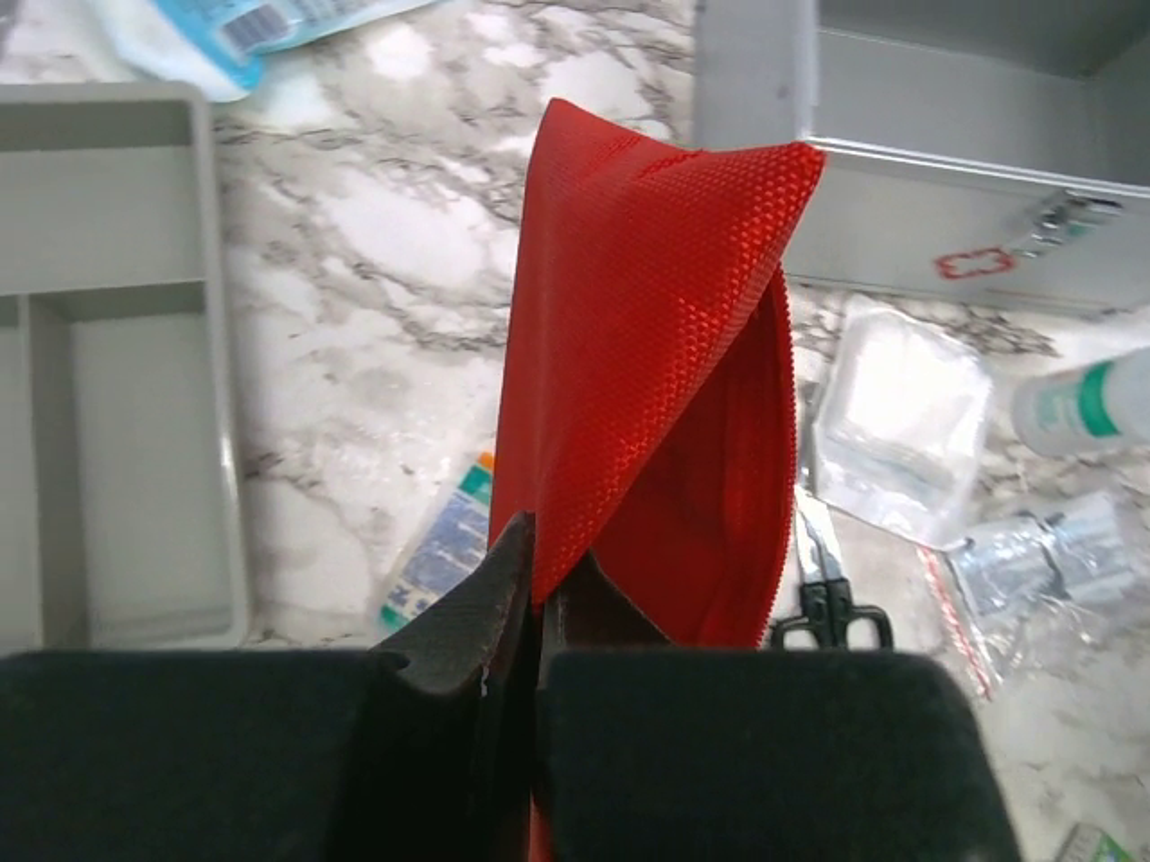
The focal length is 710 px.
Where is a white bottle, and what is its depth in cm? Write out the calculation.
Location: (1091, 408)
Opposite edges: (1078, 369), (1092, 449)
Size in pixels = √((1092 − 1078)² + (449 − 369)²) = 81 px
Actual size ≈ 4.0 cm
Depth = focal length × actual size ÷ size in pixels = 710 × 4.0 ÷ 81 = 35.1 cm
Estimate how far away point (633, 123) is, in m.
0.367
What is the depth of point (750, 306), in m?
0.093
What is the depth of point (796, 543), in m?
0.346
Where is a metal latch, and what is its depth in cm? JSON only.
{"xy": [1068, 214], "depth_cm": 27.2}
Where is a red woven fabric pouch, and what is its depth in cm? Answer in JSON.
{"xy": [644, 444], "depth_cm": 9.5}
